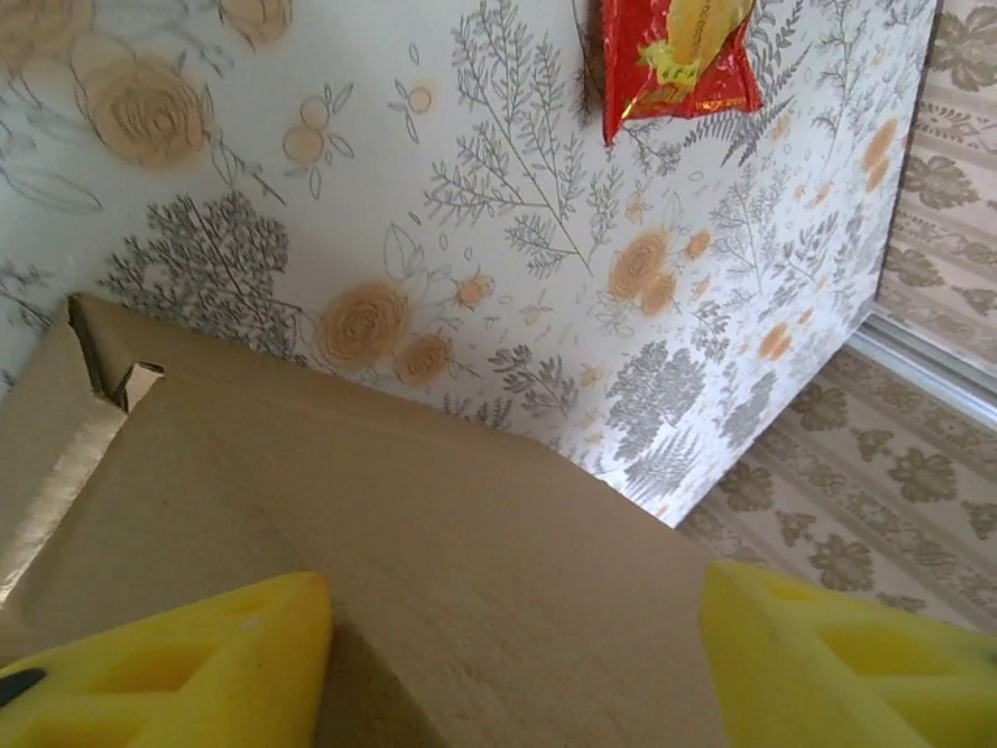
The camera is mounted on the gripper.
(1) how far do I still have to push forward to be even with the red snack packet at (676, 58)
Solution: about 192 millimeters
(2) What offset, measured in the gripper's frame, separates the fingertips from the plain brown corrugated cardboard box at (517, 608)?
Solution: right: 1 millimeter, down: 35 millimeters and forward: 31 millimeters
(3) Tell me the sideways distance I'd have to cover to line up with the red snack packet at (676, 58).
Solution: right: 64 millimeters
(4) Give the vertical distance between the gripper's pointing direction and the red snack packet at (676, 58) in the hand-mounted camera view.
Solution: up: 80 millimeters
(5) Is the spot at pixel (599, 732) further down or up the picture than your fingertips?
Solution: down
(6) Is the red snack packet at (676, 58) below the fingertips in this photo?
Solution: no
